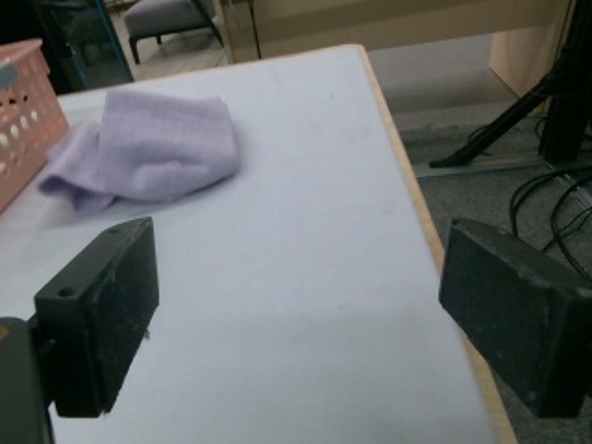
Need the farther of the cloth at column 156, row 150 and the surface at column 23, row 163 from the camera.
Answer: The surface at column 23, row 163
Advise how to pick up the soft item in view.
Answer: Pinch a raised fold of the fabric and lift it gently.
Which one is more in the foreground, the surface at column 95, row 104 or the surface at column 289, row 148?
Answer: The surface at column 289, row 148
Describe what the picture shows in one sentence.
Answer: Two dark gripper jaws frame a white tabletop holding a crumpled lilac cloth beside a pink basket with holes, with a chair and black cables in the background.
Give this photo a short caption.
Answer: Lilac cloth on a white table
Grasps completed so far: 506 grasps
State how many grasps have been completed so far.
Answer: 506 grasps have been completed so far.
